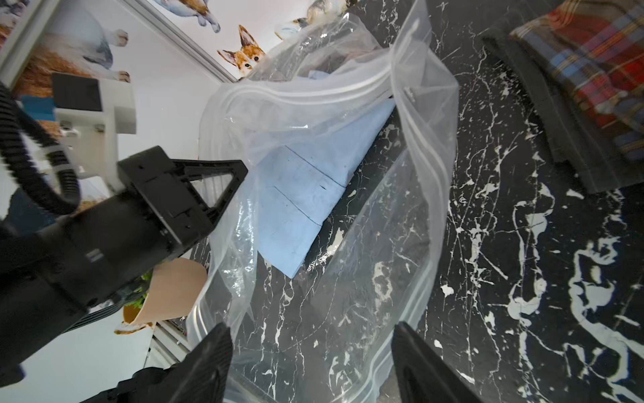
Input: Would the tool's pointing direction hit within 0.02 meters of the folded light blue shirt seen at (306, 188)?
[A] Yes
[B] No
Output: [B]
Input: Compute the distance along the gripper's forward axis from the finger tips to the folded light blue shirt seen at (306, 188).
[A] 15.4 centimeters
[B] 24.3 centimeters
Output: [B]
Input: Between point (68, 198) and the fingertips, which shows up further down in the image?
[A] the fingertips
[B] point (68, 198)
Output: [A]
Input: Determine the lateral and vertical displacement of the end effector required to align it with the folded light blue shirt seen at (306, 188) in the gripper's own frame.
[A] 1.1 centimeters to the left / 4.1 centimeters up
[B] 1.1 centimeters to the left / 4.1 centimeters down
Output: [B]
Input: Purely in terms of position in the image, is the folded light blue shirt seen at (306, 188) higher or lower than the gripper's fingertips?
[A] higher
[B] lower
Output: [A]
